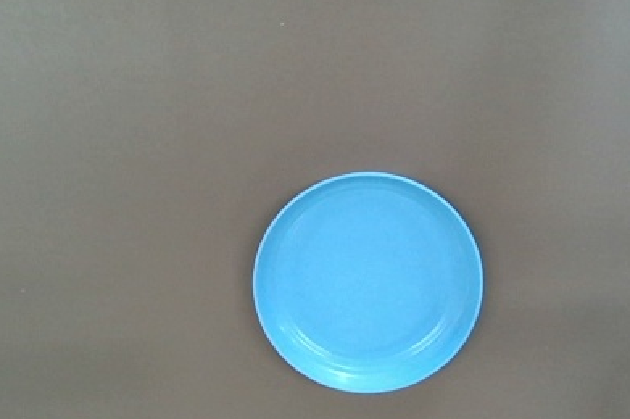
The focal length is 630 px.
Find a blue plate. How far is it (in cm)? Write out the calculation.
Pixel: (369, 266)
Edges: (253, 282), (482, 282)
Apparent span = 482 - 253 = 229 px
Real span: about 20.1 cm
Depth = focal length * real span / apparent span = 630 * 20.1 / 229 = 55.3 cm
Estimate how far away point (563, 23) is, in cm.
51.4
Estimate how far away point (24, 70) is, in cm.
53.0
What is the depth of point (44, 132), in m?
0.541
